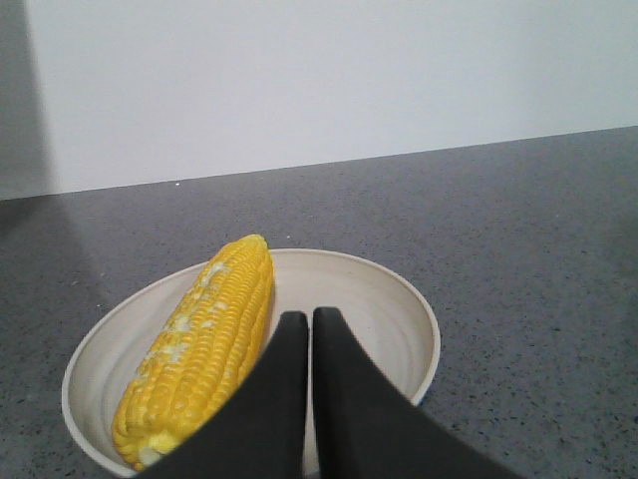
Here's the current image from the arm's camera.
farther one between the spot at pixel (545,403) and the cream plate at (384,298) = the cream plate at (384,298)
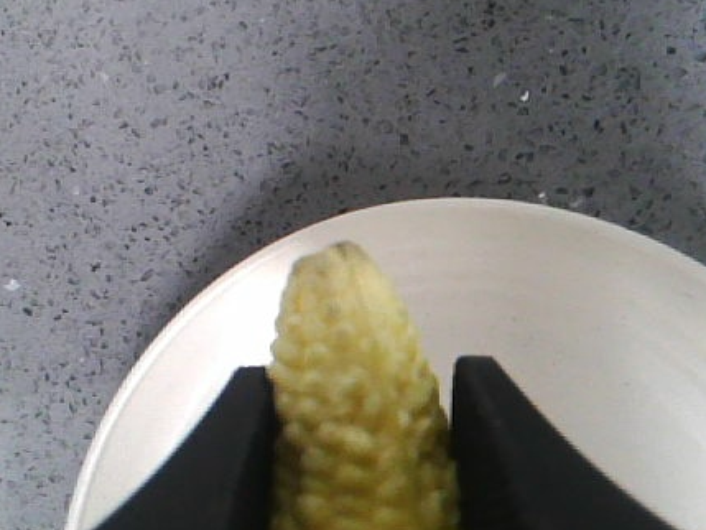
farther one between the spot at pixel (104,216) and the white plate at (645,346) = the spot at pixel (104,216)
